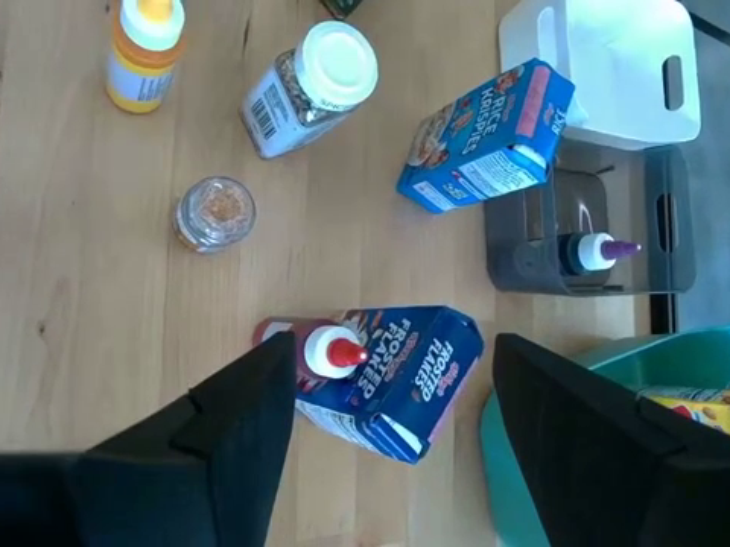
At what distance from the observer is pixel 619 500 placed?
66mm

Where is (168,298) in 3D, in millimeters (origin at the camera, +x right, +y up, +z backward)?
(-124, -16, -309)

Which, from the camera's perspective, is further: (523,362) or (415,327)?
(415,327)

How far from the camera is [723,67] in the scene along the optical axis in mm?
2527

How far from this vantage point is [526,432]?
0.091m

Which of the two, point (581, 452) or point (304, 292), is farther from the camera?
point (304, 292)

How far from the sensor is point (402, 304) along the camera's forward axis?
1.305 feet

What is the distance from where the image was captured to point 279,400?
8.8 centimetres

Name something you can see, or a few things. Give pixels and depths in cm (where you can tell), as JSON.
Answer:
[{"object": "brown bin", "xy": [540, 245], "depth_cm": 39.3}, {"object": "yellow box", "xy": [707, 414]}, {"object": "teal bin", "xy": [513, 490], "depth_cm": 39.0}, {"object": "red-capped bottle", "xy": [330, 353], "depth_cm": 25.7}, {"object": "purple-tipped bottle", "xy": [593, 251], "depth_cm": 37.0}]

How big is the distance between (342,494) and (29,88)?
33.1 centimetres

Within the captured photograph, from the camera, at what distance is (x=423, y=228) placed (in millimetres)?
414

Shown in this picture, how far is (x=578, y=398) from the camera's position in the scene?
0.075 m

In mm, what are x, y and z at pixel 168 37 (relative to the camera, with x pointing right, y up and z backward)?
(-94, 113, -232)

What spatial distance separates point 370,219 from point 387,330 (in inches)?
4.92

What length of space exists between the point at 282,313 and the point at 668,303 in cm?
45.6

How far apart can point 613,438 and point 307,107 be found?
241mm

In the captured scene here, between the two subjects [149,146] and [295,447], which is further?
[295,447]

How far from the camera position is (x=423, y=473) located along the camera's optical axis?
0.397 meters
